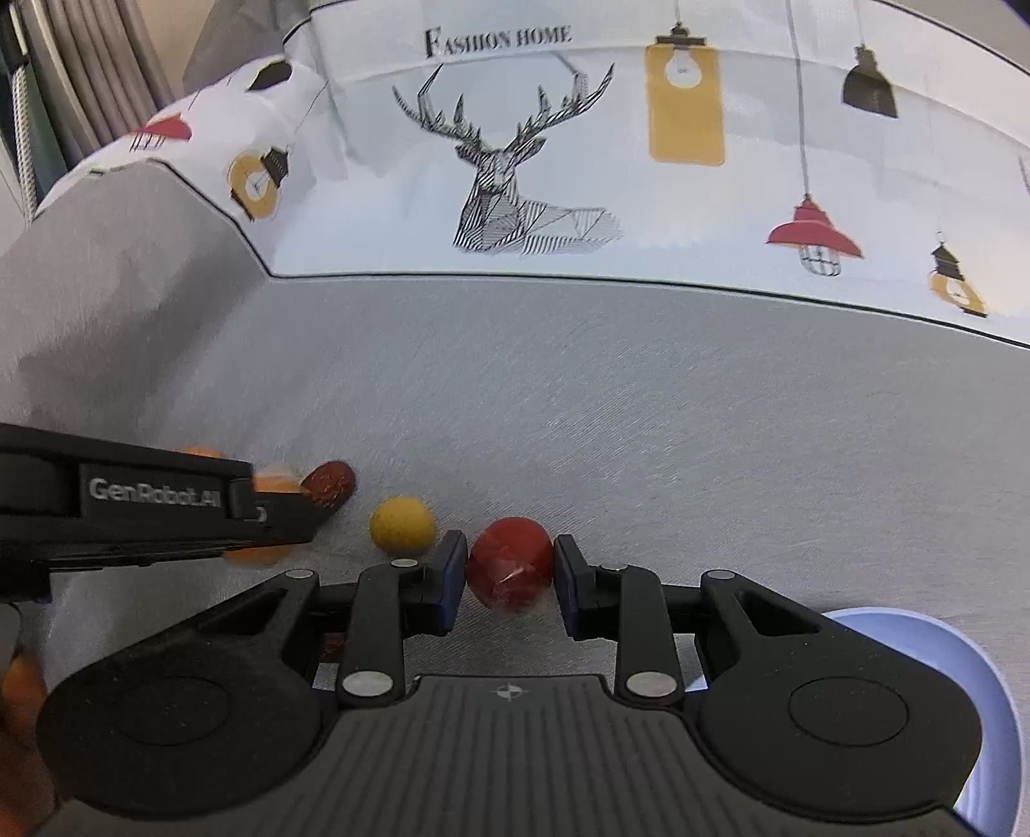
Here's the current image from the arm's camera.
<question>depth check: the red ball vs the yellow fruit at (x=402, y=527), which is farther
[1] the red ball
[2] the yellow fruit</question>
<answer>2</answer>
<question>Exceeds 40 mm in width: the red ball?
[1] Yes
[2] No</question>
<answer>2</answer>
